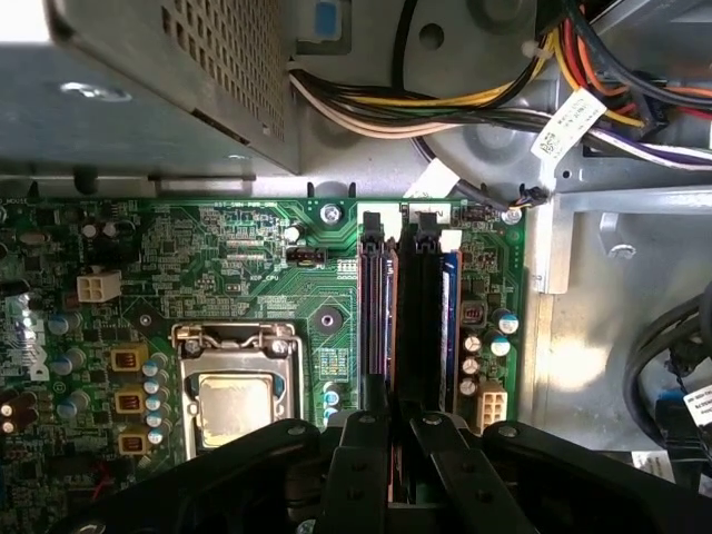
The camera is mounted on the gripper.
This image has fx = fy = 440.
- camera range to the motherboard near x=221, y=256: 0.177 m.
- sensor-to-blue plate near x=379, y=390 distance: No blue plate visible.
